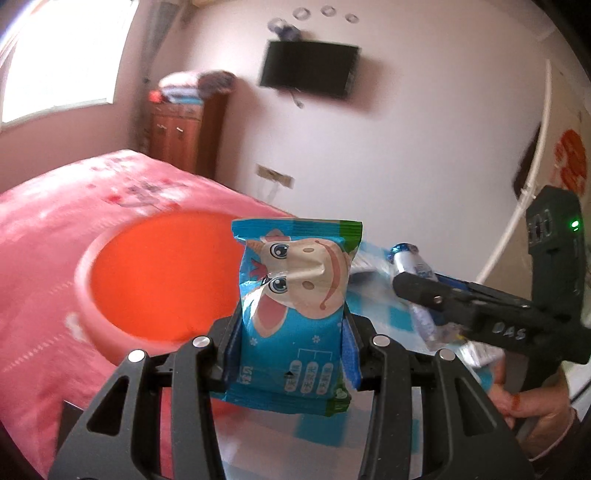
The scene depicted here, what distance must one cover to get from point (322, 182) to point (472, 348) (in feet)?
4.89

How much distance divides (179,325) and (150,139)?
2436 millimetres

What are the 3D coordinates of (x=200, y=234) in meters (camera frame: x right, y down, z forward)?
(-0.121, -0.009, 0.281)

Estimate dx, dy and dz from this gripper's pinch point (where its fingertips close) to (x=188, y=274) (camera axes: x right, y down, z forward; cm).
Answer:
(-14.0, 1.0, 15.1)

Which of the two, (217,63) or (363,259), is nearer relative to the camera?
(363,259)

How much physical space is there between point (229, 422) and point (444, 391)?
0.23 m

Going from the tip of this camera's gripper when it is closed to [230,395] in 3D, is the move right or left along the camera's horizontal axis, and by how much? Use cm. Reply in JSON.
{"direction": "left", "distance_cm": 2.6}

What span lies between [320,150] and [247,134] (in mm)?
658

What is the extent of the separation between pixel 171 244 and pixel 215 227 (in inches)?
2.50

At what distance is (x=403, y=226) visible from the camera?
148.1 centimetres

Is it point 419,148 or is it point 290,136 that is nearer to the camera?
point 419,148

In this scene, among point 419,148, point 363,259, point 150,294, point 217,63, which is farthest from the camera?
point 217,63

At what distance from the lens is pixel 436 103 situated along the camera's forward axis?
1046mm

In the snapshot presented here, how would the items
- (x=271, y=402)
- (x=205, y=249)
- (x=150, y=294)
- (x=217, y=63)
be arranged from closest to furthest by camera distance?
(x=271, y=402)
(x=150, y=294)
(x=205, y=249)
(x=217, y=63)

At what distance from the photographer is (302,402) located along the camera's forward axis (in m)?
0.07

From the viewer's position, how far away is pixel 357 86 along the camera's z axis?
122.8 centimetres

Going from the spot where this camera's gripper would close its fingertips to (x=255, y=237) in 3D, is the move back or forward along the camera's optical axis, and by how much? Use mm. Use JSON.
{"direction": "back", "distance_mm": 20}

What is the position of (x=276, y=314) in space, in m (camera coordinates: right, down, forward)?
(-0.006, 0.030, 0.090)

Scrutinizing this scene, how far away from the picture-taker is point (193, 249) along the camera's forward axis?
0.28 meters

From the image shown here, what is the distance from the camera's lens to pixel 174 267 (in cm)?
27.0

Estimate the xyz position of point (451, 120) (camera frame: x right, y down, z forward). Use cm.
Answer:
(103.4, -78.5, 105.0)

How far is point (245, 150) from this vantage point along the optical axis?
1799 mm

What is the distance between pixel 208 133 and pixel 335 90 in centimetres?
112.2

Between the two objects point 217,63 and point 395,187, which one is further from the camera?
point 217,63

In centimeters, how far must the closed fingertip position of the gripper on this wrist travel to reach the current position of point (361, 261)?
33.8

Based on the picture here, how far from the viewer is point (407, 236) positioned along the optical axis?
149.8 cm

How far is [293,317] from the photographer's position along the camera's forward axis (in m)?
0.09
